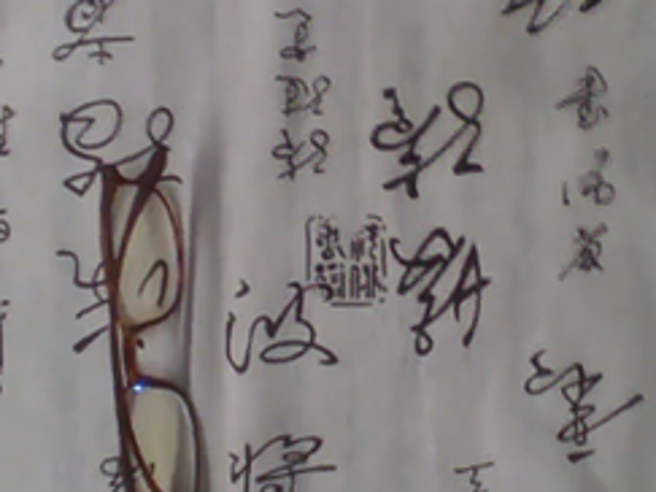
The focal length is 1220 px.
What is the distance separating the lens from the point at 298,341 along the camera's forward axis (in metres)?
0.421

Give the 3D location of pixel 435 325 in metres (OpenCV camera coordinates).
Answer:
(0.037, 0.027, 0.418)

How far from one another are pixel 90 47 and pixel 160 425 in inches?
5.20

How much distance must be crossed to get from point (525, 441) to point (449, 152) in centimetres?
10.3

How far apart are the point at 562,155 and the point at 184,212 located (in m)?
0.131

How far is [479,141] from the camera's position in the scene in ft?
1.361

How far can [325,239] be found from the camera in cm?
42.0

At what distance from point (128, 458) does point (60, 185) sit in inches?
3.81

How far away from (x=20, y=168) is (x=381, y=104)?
0.415 ft

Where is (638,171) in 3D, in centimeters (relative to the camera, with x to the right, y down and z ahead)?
(10.6, -2.5, 41.1)

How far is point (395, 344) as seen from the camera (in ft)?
1.374

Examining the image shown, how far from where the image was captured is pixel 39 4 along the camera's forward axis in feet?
1.394

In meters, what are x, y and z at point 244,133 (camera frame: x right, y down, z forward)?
(-0.029, -0.039, 0.421)

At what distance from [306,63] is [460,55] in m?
0.053

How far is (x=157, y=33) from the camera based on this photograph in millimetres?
422

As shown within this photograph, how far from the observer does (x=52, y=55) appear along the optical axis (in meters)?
0.425

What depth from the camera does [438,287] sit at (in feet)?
1.369

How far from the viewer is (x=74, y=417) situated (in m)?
0.426
